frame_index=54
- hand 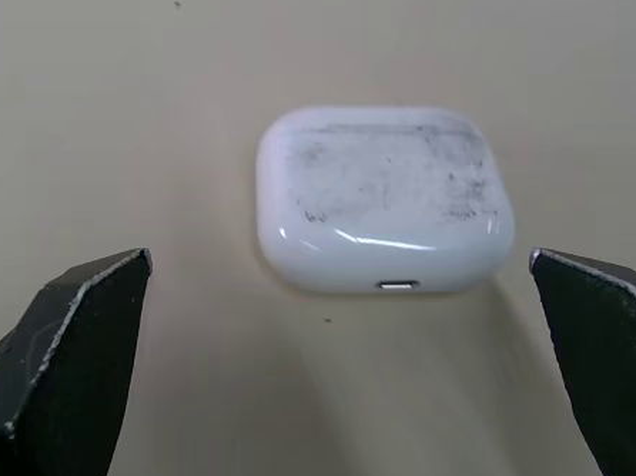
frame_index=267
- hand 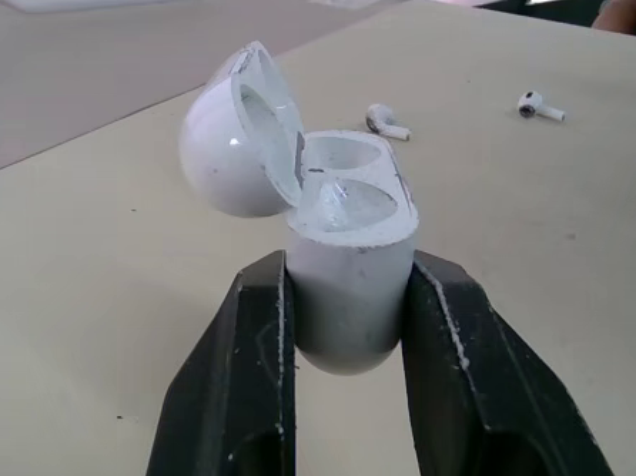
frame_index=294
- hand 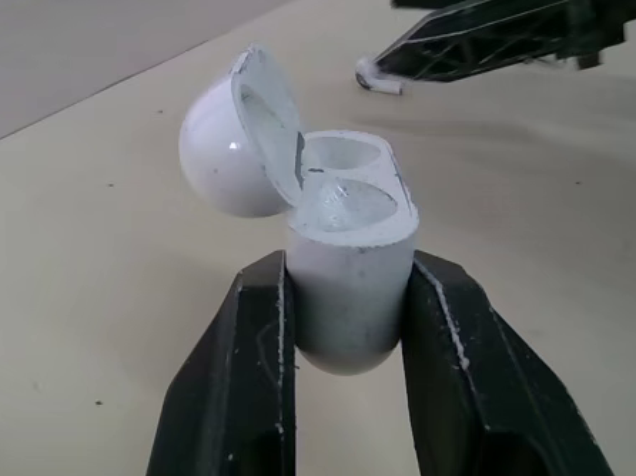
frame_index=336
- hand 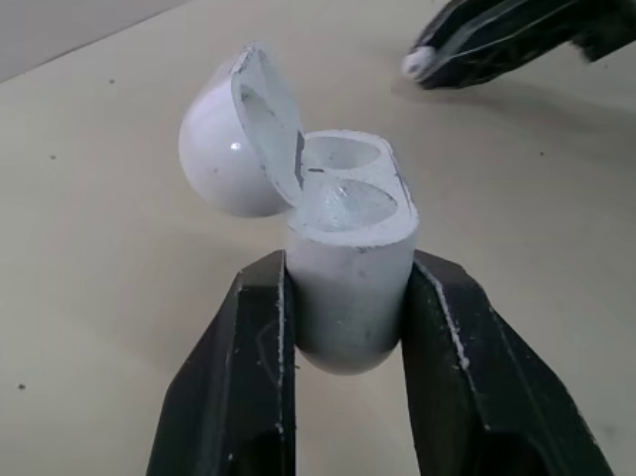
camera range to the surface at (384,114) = 22.6 cm.
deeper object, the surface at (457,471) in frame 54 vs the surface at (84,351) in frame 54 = The surface at (457,471) in frame 54.
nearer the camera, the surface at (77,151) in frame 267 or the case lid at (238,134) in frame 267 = The case lid at (238,134) in frame 267.
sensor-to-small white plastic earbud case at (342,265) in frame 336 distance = 7.7 cm.
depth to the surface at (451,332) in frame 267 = 7.1 cm.
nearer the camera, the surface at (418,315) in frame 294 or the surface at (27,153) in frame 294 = The surface at (418,315) in frame 294.
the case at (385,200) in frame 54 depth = 11.0 cm.
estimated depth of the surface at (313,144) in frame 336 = 10.9 cm.
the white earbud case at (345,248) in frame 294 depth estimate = 7.5 cm.
